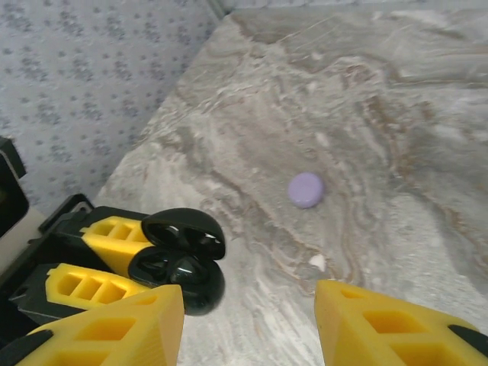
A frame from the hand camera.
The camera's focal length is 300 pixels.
**Question:** What's the horizontal offset of the case lid near [188, 230] from the tool tip in this view?
**Answer:** Maybe 2.7 cm left.

**Question:** In this wrist-cam shot, is the lilac round disc right of the fingers?
**Answer:** yep

**Question:** Determine the axial distance between the fingertips and the lilac round disc.
**Answer:** 28.4 cm in the pointing direction.

**Question:** Let me know the depth of the case lid near [188, 230].
**Answer:** Approximately 13.9 cm.

